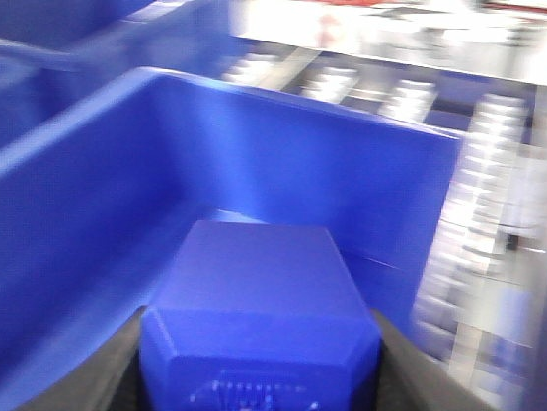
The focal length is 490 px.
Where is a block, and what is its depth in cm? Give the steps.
Pixel: (260, 337)
Opposite edges: (140, 347), (380, 347)
Size in the image = 380 − 140 = 240 px
Real size ≈ 4.8 cm
Depth = focal length × real size / size in the image = 490 × 4.8 / 240 = 9.8 cm
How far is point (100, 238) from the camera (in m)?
0.52
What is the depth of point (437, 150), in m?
0.43
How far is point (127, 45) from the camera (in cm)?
64.9
